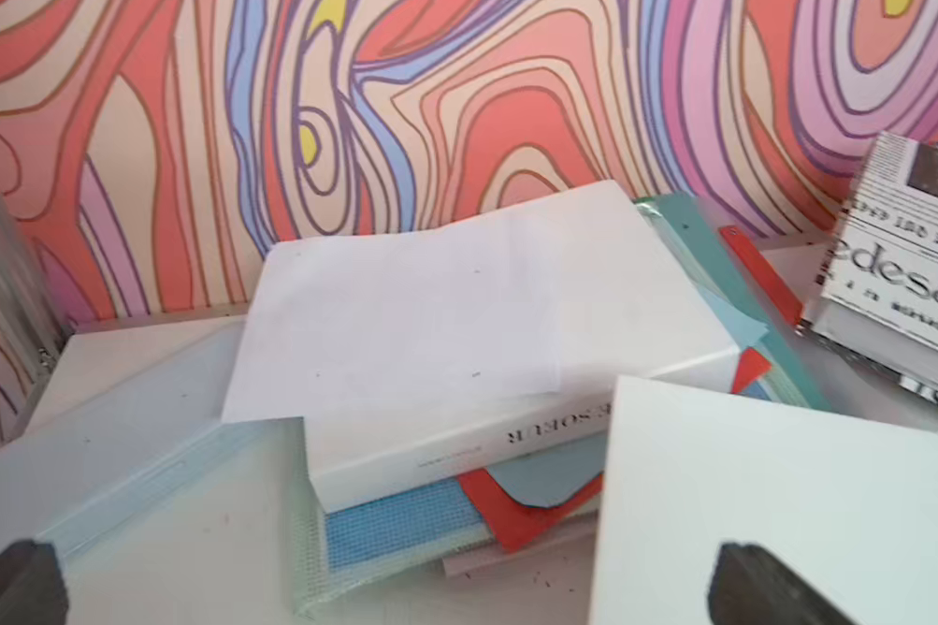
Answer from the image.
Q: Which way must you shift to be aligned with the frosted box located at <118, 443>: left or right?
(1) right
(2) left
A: 2
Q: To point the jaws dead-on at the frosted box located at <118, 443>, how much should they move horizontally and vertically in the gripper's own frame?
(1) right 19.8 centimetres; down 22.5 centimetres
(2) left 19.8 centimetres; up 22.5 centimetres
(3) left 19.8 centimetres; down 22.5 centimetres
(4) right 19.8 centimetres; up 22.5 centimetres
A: 3
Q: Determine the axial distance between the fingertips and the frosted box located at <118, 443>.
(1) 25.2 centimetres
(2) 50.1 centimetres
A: 1
